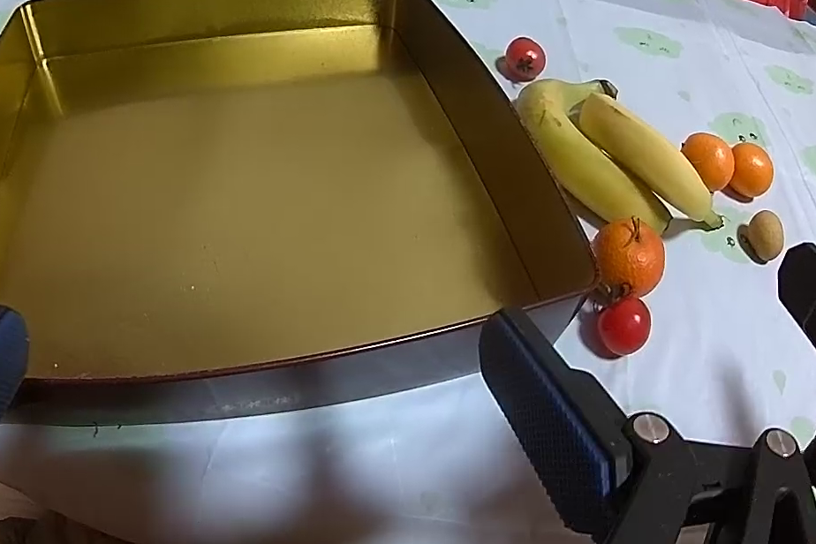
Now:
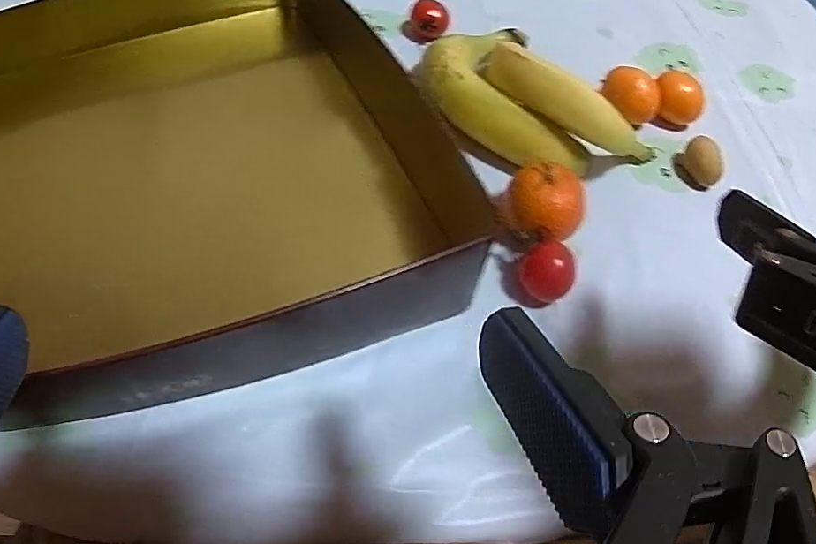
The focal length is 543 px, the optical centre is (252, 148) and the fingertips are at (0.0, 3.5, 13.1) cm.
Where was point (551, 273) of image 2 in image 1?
[628, 328]
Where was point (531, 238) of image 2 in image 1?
[614, 292]
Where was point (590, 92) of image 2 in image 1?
[677, 154]
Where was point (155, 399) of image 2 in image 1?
[238, 411]
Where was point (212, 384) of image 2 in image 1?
[297, 402]
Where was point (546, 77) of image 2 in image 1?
[638, 133]
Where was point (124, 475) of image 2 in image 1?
[192, 484]
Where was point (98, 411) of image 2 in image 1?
[174, 417]
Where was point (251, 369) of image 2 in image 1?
[336, 392]
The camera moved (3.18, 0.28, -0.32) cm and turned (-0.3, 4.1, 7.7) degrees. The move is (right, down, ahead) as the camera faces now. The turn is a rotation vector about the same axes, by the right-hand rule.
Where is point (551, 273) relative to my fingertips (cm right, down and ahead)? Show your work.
Same point in image 1: (628, 328)
Lens distortion: too large to triangulate
Depth ≈ 19.4 cm
Right of the camera ≈ 12.2 cm
Down from the camera ≈ 5.1 cm
From the fingertips = (right, down, depth) − fingertips = (12.2, 5.1, 19.4) − (0.0, 3.5, 13.1) = (12.2, 1.6, 6.3) cm
Would the fingertips close on that exact spot? no
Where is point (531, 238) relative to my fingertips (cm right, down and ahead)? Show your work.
Same point in image 1: (614, 292)
Lens distortion: too large to triangulate
Depth ≈ 21.5 cm
Right of the camera ≈ 12.3 cm
Down from the camera ≈ 4.0 cm
From the fingertips = (right, down, depth) − fingertips = (12.3, 4.0, 21.5) − (0.0, 3.5, 13.1) = (12.3, 0.5, 8.4) cm
Would the fingertips close on that exact spot? no
